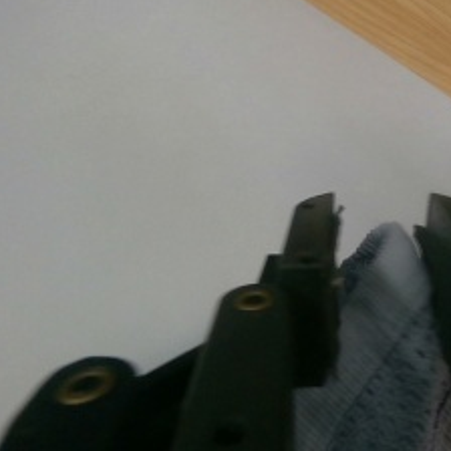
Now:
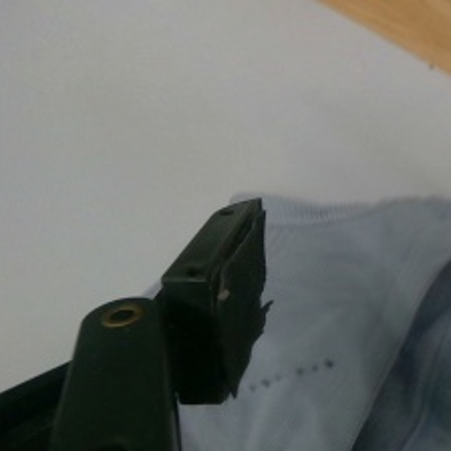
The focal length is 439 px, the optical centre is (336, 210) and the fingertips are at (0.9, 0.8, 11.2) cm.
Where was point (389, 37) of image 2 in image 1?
[432, 78]
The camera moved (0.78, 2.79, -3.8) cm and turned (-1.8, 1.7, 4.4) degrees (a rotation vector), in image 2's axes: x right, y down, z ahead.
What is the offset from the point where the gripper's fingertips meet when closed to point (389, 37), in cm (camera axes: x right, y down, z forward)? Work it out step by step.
In image 1: (432, 78)
Lens distortion: small
With the camera's turn undone = (432, 78) rotated by (1.8, -1.7, -4.4) degrees = (408, 57)
Parallax in y = 57 - 37 = 20 px
Pixels from centre = 57 - 210 = -153 px
Depth = (focal length · move down - pixels from centre · move ahead) / parallax = (439 · 2.79 - (-153) · (-3.8)) / 20 = (1224.81 - 581.4) / 20 = 643.41 / 20 = 32.2 cm
Right of the camera = (x - centre x) · depth / focal length = (389 - 336) · 32.2 / 439 = 3.9 cm
Down from the camera = (y - centre y) · depth / focal length = (37 - 210) · 32.2 / 439 = -12.7 cm
Offset = (right, down, depth) - fingertips = (3.9, -12.7, 32.2) - (0.9, 0.8, 11.2) = (3.0, -13.5, 21.0) cm
If I closed now, would that point be between the fingertips? no
